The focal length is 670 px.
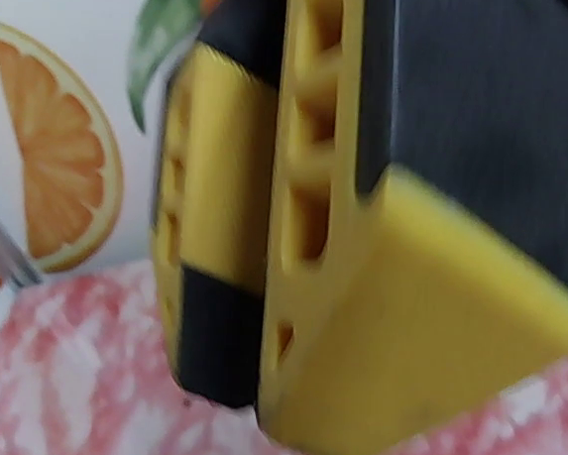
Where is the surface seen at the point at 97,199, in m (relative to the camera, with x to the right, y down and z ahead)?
(-0.220, -0.036, 0.776)

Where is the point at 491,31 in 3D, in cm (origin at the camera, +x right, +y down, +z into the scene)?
(2.2, -2.1, 6.7)

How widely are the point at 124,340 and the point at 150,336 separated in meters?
0.030

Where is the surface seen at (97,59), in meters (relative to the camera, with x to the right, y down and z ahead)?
(-0.190, -0.177, 0.660)

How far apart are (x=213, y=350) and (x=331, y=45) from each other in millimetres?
53

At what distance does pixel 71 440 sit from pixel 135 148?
1.052 feet

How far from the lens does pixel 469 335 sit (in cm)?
7.0

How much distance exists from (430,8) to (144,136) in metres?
0.674

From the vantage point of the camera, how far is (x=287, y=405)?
0.272 feet

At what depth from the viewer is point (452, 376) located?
0.247 feet

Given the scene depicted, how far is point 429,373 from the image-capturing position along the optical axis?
0.075 metres

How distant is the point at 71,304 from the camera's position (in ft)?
2.465

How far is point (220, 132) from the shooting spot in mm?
110

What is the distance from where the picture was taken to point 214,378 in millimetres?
105

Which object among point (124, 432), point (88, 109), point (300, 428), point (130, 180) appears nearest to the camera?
point (300, 428)

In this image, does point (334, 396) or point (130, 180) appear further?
point (130, 180)

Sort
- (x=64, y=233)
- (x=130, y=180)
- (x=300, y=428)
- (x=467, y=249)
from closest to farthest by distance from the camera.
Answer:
(x=467, y=249) → (x=300, y=428) → (x=130, y=180) → (x=64, y=233)

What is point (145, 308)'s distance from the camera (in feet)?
2.268

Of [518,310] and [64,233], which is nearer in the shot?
[518,310]

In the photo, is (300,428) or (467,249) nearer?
(467,249)

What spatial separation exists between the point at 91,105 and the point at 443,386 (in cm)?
67.5

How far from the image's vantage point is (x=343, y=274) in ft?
0.221
